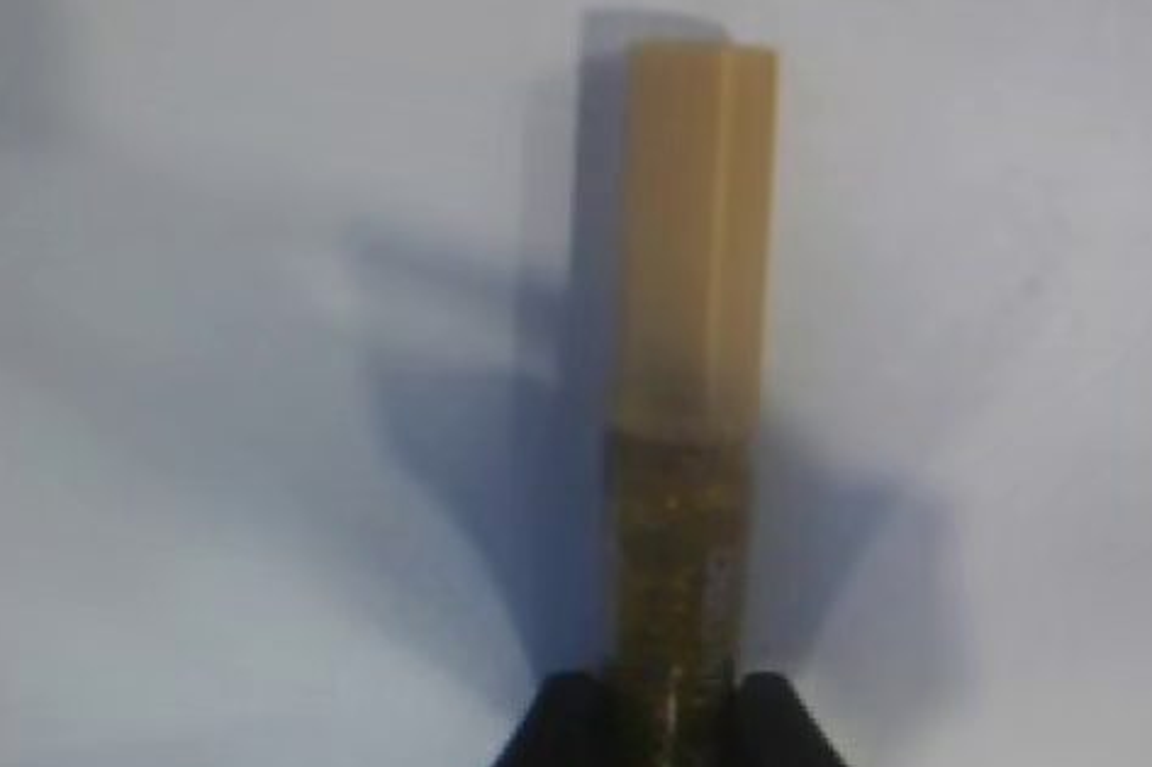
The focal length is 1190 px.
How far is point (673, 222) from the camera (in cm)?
10.0
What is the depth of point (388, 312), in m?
0.106
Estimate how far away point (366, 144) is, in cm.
10.0
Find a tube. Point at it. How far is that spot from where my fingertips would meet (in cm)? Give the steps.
Where the fingertips would meet: at (667, 759), depth ~ 12.0 cm
Tube: at (690, 385), depth ~ 10.3 cm
Forward = object depth - fingertip depth = 10.3 - 12.0 = -1.7 cm
Right of the fingertips ~ 0.2 cm
Down from the fingertips ~ -3.7 cm
Distance = sqrt(forward**2 + right**2 + down**2) = sqrt((-1.7)**2 + 0.2**2 + (-3.7)**2) = 4.1 cm
